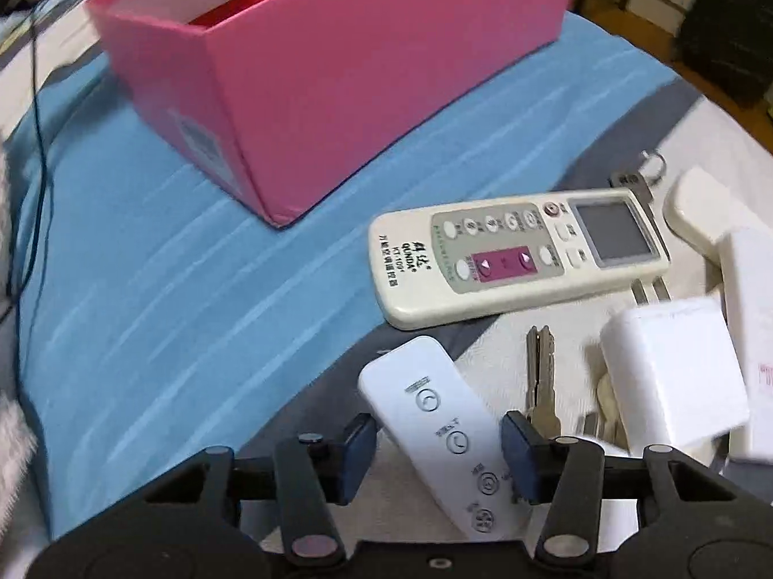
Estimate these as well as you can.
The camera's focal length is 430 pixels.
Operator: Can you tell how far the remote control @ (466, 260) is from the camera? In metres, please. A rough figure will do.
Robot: 0.17 metres
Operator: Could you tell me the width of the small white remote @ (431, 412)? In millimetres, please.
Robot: 34 millimetres
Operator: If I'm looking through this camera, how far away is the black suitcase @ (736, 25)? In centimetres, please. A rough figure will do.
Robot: 79 centimetres
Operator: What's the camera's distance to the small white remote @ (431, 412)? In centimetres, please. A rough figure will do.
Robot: 15 centimetres
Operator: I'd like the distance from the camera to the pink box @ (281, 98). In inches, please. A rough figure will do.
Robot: 5 inches
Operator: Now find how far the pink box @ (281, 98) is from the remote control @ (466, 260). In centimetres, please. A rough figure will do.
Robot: 10 centimetres
